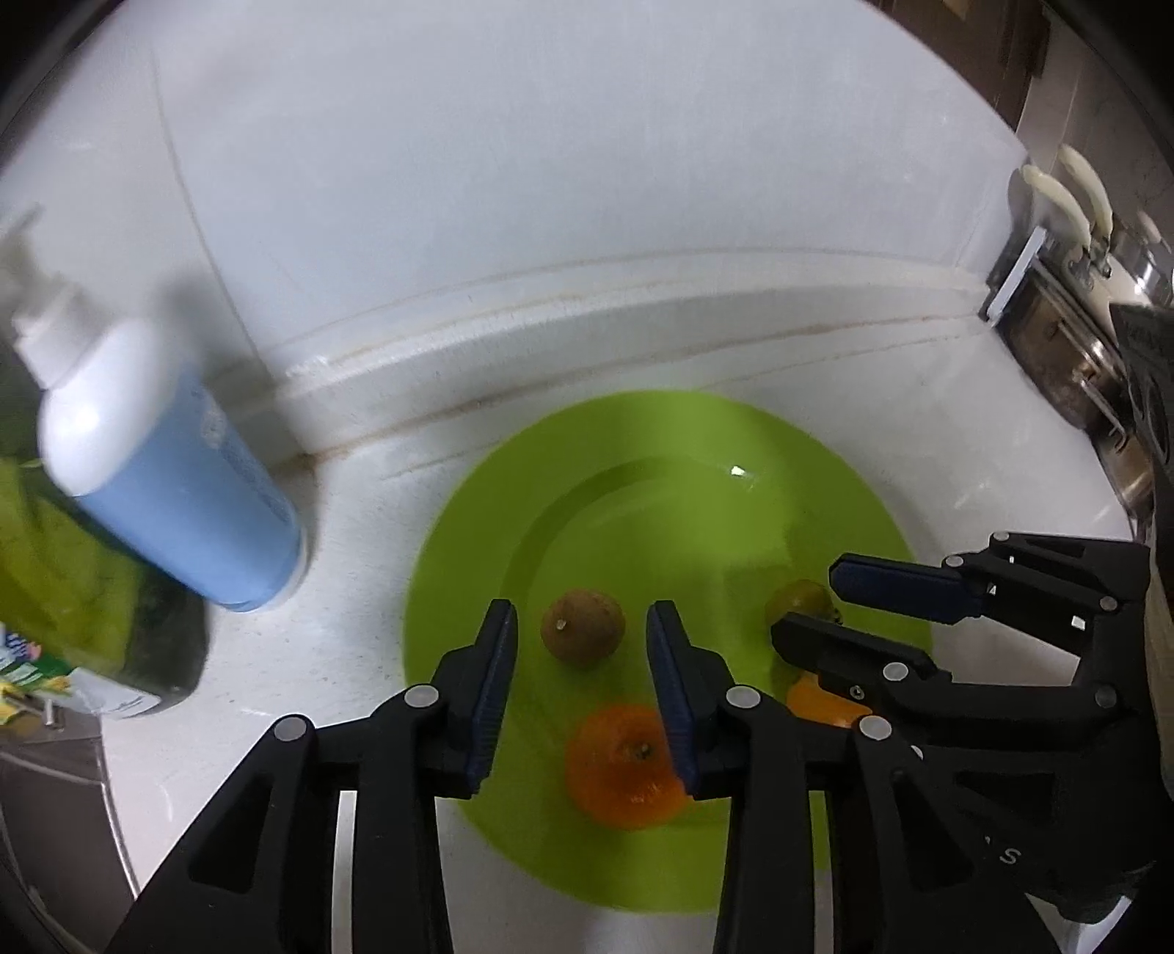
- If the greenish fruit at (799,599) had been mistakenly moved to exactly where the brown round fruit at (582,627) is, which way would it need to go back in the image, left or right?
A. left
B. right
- B
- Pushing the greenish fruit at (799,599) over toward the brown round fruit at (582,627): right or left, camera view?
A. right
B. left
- B
